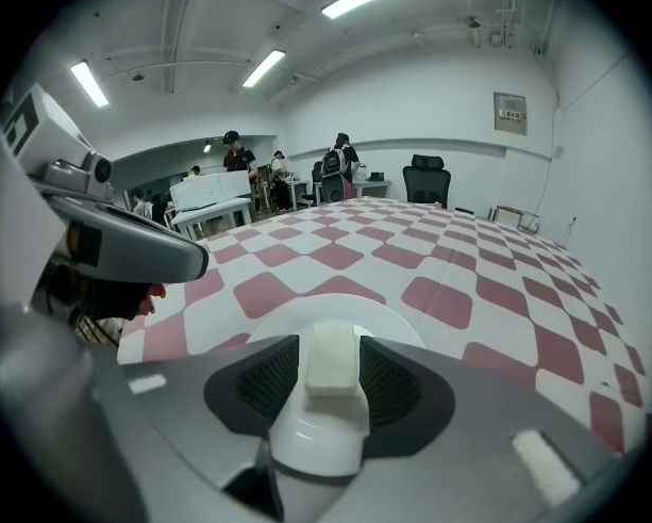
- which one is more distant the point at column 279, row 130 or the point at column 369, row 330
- the point at column 279, row 130
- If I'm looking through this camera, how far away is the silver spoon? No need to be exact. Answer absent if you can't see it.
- absent
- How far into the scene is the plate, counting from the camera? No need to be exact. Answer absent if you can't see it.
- approx. 147 millimetres
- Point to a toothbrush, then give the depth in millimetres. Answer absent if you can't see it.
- absent
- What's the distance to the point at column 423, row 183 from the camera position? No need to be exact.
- approx. 1402 millimetres
